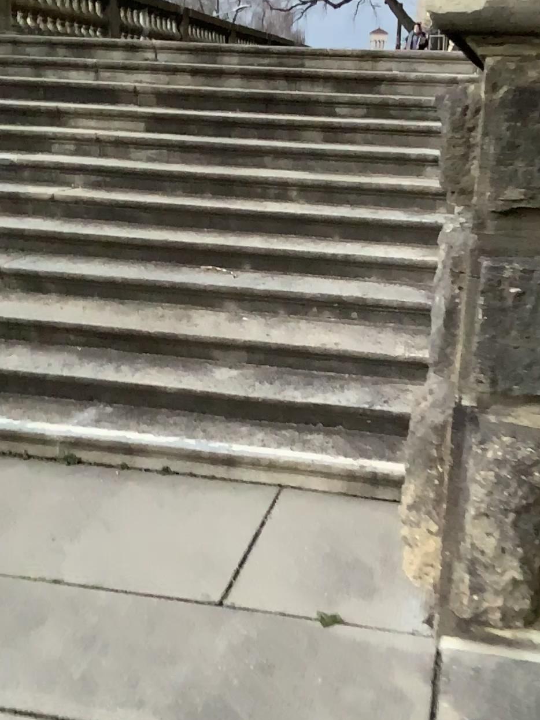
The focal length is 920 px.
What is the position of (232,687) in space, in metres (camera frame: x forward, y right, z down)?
(2.41, -0.10, 0.86)

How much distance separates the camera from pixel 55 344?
4.39 meters

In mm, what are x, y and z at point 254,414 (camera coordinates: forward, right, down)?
(3994, -65, 236)

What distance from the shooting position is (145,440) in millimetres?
3836

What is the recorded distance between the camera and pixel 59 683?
2411 millimetres

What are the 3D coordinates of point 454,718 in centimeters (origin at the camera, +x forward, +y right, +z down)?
(229, 46, 90)

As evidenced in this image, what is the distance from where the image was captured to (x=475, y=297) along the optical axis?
2.37 meters

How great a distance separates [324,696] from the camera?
2.39 meters

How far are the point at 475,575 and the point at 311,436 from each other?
1.42 m

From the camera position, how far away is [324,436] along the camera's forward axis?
3813 mm

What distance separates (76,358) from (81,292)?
1.53 feet

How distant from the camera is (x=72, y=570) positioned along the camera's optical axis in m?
2.99

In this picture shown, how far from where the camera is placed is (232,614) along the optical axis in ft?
9.07

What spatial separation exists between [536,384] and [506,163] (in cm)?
56

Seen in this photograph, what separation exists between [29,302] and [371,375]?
1734mm

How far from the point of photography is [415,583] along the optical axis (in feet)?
9.64
